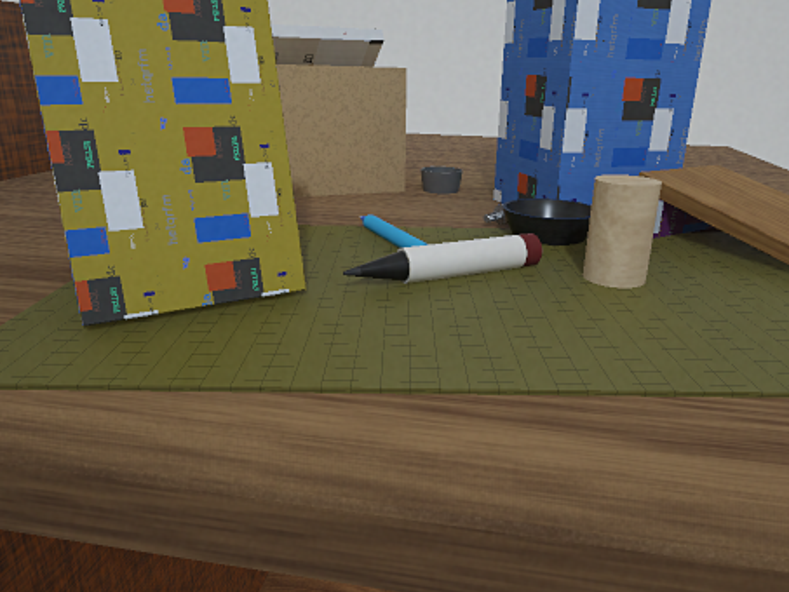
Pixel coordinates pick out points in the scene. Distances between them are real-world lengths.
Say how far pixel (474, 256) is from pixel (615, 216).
About 7.1 centimetres
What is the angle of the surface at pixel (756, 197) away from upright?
About 77°
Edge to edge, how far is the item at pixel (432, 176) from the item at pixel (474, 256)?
About 20.8 centimetres
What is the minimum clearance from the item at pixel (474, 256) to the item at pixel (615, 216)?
About 2.3 centimetres
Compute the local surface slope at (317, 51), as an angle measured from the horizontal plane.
About 36°
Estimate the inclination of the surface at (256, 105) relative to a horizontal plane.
About 76°
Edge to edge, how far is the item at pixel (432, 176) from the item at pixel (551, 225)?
About 12.8 centimetres
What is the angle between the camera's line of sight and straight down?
About 70°
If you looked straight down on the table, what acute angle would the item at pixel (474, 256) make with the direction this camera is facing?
About 65°
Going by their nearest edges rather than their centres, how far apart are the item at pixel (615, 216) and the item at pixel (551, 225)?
About 4.1 centimetres
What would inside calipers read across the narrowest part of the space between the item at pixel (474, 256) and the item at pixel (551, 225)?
About 3.3 centimetres
